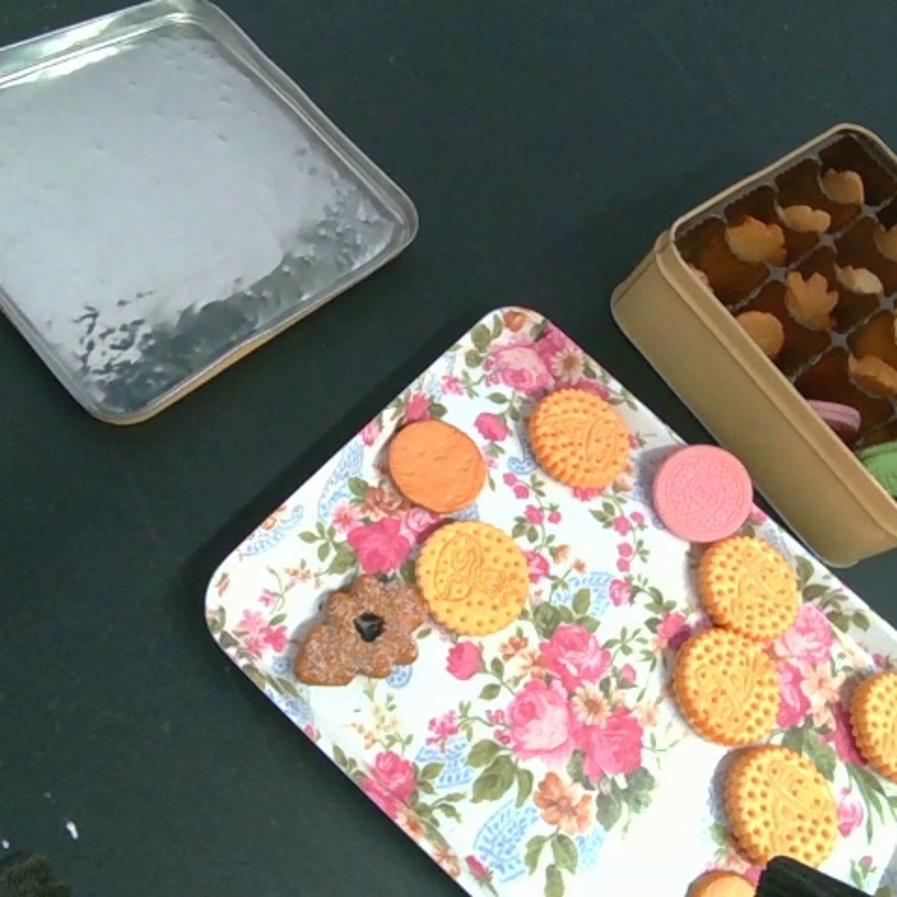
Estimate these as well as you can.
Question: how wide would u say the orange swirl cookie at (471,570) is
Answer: 4.7 cm

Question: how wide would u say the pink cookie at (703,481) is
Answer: 4.7 cm

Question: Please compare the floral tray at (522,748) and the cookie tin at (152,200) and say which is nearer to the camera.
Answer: The floral tray

